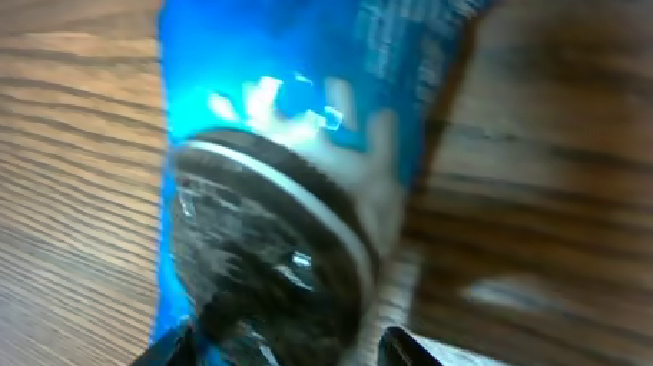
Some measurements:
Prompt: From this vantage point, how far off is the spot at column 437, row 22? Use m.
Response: Looks like 0.072 meters.

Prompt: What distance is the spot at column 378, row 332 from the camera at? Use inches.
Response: It's 4.4 inches away.

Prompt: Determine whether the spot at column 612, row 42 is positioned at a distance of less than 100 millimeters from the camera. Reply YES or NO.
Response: YES

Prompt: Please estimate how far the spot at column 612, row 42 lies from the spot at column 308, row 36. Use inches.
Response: Approximately 2.0 inches.

